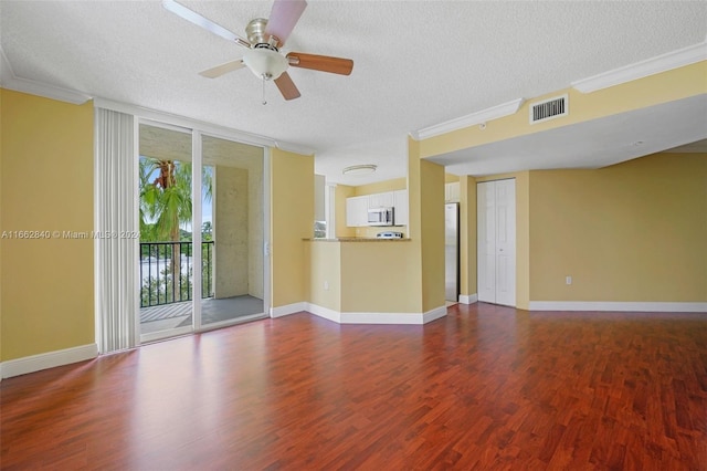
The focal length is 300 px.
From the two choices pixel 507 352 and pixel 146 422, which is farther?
pixel 507 352

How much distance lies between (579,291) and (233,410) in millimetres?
5295

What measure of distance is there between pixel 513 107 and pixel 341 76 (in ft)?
6.05

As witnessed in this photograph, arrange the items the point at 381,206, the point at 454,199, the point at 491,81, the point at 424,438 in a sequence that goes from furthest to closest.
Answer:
the point at 381,206
the point at 454,199
the point at 491,81
the point at 424,438

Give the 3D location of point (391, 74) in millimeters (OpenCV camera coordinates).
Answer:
(331, -1396, 2639)

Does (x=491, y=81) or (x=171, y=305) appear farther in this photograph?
(x=171, y=305)

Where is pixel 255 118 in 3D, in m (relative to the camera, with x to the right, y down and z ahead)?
(-1.18, -1.41, 3.68)

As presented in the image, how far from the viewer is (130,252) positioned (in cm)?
337

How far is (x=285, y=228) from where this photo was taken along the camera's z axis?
187 inches

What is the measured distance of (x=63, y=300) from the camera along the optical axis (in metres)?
2.94

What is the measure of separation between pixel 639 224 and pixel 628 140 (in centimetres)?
216

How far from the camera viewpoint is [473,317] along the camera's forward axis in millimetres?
4535

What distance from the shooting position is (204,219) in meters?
4.00

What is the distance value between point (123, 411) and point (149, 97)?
2.84 m

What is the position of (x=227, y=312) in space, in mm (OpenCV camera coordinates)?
(-1809, 1098, 4348)

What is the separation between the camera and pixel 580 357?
120 inches

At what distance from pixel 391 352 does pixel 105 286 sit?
309 centimetres

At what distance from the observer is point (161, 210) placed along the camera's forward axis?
3.77 m

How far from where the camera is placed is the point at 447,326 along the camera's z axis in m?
4.10

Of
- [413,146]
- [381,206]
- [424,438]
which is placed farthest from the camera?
[381,206]

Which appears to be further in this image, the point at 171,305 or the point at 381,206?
the point at 381,206

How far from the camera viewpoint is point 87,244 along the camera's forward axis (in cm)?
310

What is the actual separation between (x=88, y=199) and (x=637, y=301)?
7.49 metres
